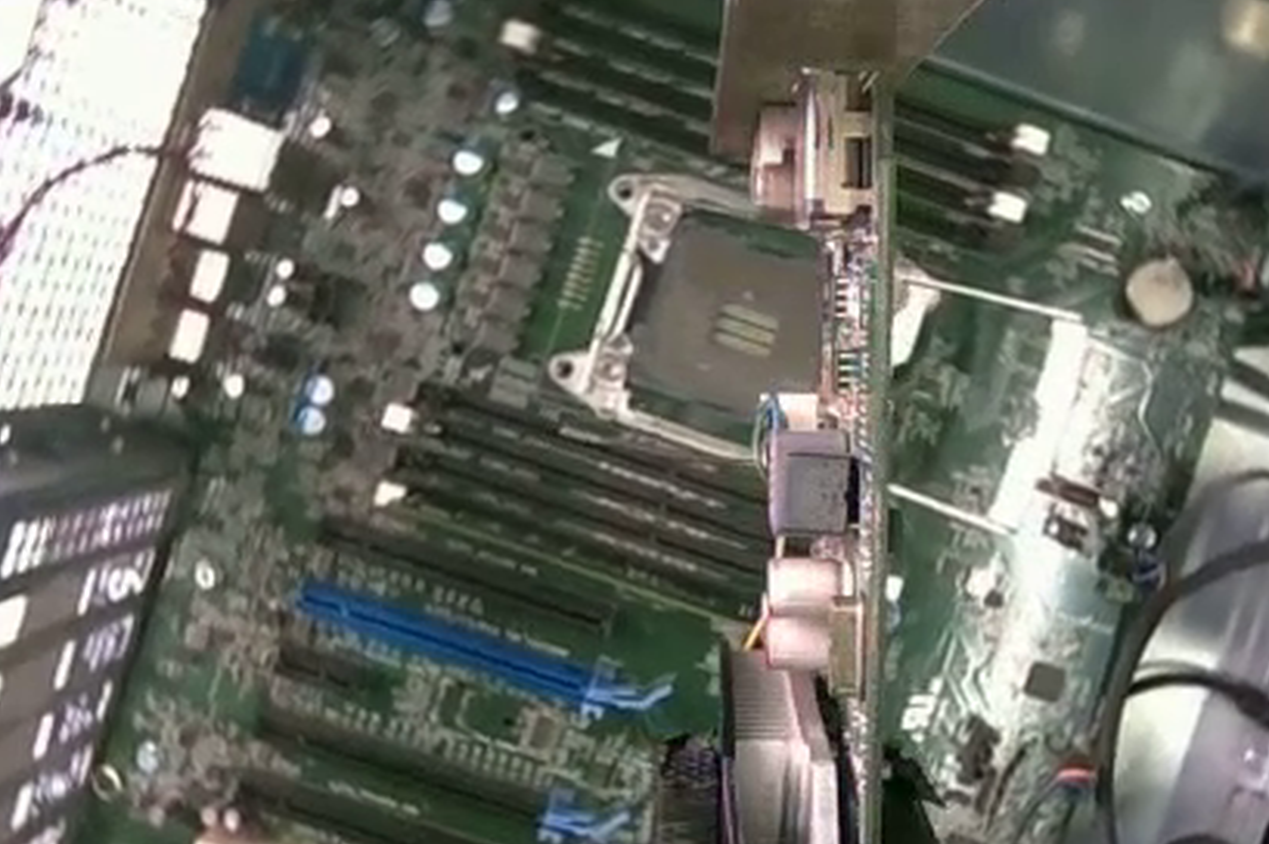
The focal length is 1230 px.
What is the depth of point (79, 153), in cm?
28.2
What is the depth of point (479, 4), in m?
0.36
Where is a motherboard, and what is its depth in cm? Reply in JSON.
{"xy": [491, 358], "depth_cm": 36.2}
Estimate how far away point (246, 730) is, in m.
0.37
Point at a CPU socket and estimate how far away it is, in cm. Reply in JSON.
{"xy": [712, 324], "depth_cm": 36.2}
